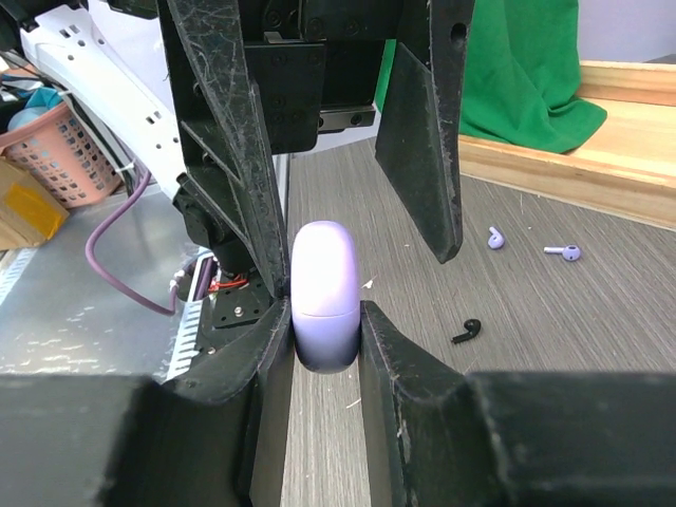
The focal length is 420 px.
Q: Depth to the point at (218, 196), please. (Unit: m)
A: about 0.165 m
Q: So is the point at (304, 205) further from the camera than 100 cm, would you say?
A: no
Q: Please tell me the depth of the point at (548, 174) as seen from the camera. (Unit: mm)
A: about 460 mm
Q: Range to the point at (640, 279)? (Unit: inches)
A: about 14.8 in
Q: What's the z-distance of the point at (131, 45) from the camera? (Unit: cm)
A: about 61.6 cm
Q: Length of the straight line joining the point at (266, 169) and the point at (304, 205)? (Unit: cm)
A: about 47.4 cm
